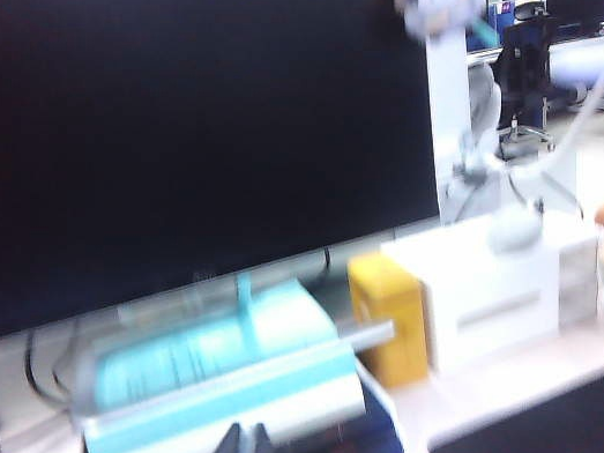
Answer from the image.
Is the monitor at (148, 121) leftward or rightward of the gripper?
left
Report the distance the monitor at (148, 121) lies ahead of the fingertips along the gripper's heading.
37.0 cm
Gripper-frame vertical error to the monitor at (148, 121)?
down 8.0 cm
